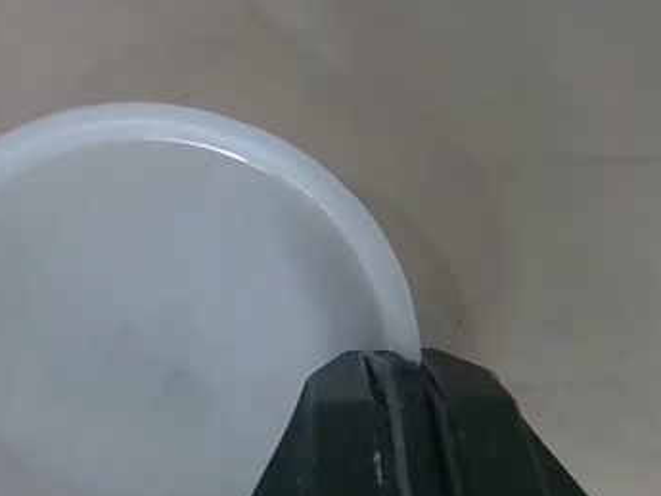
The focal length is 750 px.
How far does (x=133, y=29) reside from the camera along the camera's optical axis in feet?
0.369

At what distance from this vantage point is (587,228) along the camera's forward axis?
0.369 feet

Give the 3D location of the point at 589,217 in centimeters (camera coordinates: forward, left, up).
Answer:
(11.3, -3.8, 0.4)

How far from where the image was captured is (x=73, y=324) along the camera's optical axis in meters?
0.097

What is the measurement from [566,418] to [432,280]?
29 mm

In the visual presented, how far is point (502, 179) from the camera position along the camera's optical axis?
113mm

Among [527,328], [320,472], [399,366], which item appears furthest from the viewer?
[527,328]

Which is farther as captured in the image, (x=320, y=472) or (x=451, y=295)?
(x=451, y=295)

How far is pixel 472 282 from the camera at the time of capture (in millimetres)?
112

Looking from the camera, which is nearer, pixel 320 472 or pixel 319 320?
pixel 320 472

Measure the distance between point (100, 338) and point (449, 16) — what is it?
0.068 m

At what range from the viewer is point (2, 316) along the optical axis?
0.312 ft

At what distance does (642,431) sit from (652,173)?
0.039 metres

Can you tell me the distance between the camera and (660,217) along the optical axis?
11.2 cm

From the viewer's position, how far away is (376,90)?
0.113m

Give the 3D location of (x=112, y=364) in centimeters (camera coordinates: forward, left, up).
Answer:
(9.9, 2.9, -1.6)

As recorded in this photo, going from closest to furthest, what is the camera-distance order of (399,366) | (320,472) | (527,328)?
(320,472)
(399,366)
(527,328)

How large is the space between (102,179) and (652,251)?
3.12 inches

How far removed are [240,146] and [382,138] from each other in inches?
1.00

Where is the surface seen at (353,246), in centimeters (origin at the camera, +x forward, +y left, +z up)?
(9.6, -0.3, 0.0)

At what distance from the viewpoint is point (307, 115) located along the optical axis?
0.371 feet

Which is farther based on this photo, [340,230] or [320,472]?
[340,230]
